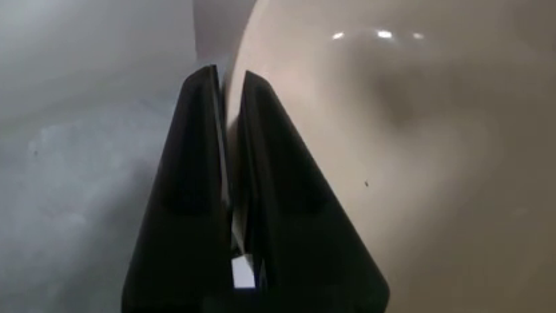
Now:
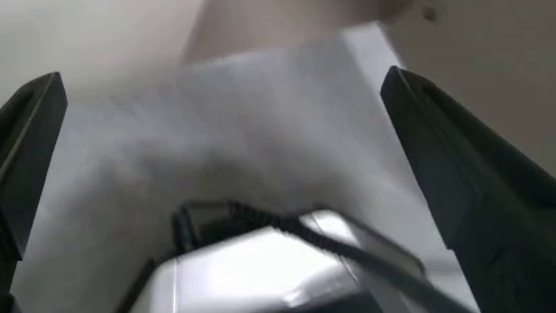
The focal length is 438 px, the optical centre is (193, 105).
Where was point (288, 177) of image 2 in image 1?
hidden
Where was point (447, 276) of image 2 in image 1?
hidden
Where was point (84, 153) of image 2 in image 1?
[118, 158]
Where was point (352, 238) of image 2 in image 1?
hidden
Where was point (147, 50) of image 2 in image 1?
[153, 48]
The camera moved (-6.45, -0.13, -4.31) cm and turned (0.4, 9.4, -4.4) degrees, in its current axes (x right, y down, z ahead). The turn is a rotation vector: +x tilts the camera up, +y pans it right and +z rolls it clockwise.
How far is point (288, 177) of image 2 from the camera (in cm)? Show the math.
Same point in image 1: hidden, so can't triangulate
Depth by eye ≈ 80.2 cm
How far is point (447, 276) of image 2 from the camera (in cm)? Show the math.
Same point in image 1: hidden, so can't triangulate
Depth by eye ≈ 84.6 cm
